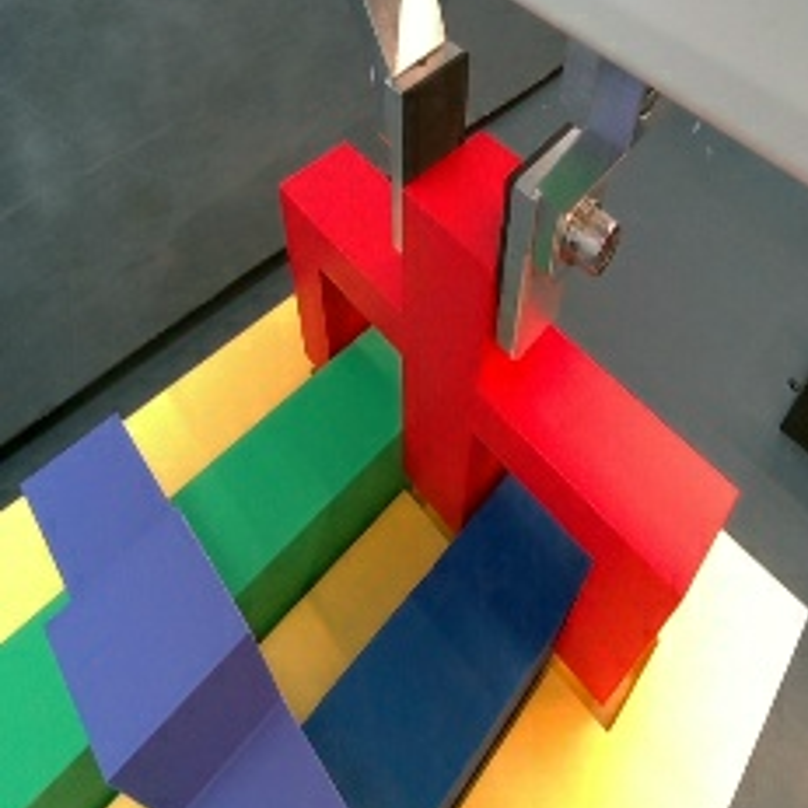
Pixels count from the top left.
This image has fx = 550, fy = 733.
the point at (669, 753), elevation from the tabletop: 5 cm
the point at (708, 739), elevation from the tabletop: 5 cm
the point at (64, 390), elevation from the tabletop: 0 cm
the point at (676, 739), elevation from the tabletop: 5 cm
